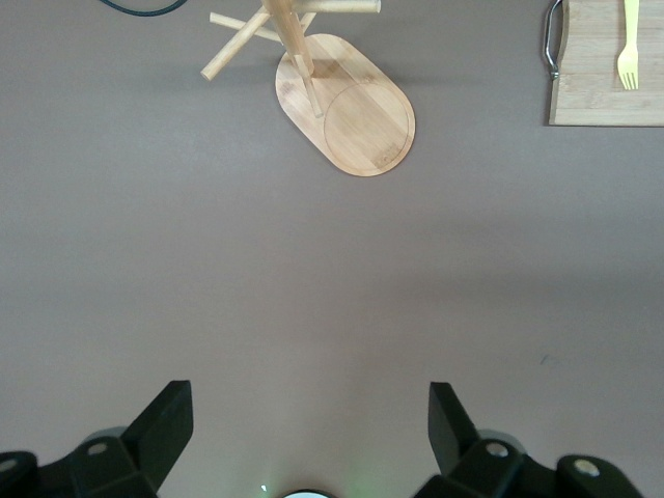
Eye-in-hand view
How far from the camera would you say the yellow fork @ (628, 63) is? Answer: 53.3 cm
